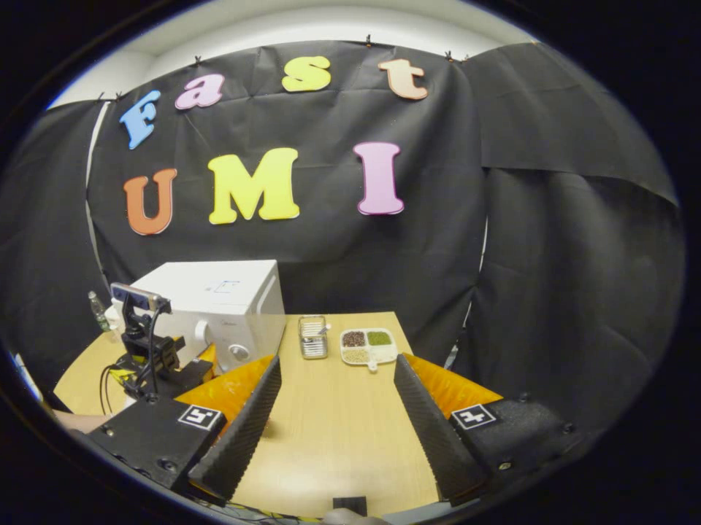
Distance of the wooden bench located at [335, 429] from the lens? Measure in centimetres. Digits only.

36.0

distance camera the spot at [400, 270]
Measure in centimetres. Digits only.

87.7

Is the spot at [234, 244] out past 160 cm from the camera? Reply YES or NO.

NO

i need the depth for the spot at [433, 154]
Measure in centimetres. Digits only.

74.7

